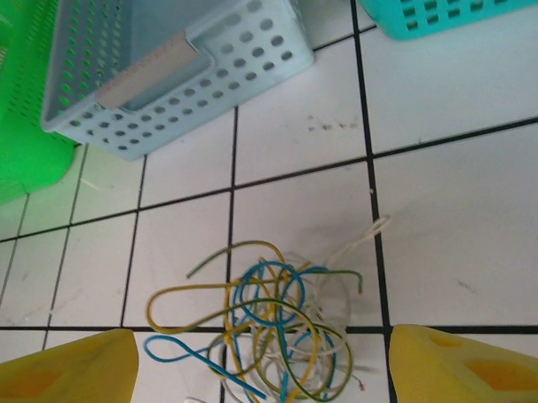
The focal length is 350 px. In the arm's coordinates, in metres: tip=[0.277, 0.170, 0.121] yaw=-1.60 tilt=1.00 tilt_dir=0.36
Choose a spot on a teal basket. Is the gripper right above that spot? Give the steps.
Teal basket: pixel (405, 19)
Where the gripper would land: (368, 358)
Offset right in the picture ≈ 0.056 m
Offset up in the picture ≈ 0.178 m
Picture right, in the arm's axes = (cos(yaw), sin(yaw)) = (cos(-1.60), sin(-1.60)) = (-0.029, -1.000)
Picture up, in the arm's axes = (-sin(yaw), cos(yaw)) = (1.000, -0.029)
Move = offset right × picture right + offset up × picture up = 0.056 × (-0.029, -1.000) + 0.178 × (1.000, -0.029) = (0.176, -0.061) m
Target = tip + move = (0.277, 0.170) + (0.176, -0.061) = (0.453, 0.109) m
Distance to move = √(0.176² + (-0.061)²) = 0.186 m
Lined up (within 0.02 m)? 0.186 ≥ 0.02, so no
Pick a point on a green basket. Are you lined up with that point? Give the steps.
Green basket: pixel (16, 160)
Where the gripper would land: (368, 358)
Offset right in the picture ≈ -0.287 m
Offset up in the picture ≈ 0.183 m
Picture right, in the arm's axes = (cos(yaw), sin(yaw)) = (cos(-1.60), sin(-1.60)) = (-0.029, -1.000)
Picture up, in the arm's axes = (-sin(yaw), cos(yaw)) = (1.000, -0.029)
Move = offset right × picture right + offset up × picture up = -0.287 × (-0.029, -1.000) + 0.183 × (1.000, -0.029) = (0.191, 0.282) m
Target = tip + move = (0.277, 0.170) + (0.191, 0.282) = (0.468, 0.452) m
Distance to move = √(0.191² + 0.282²) = 0.341 m
Lined up (within 0.02 m)? 0.341 ≥ 0.02, so no
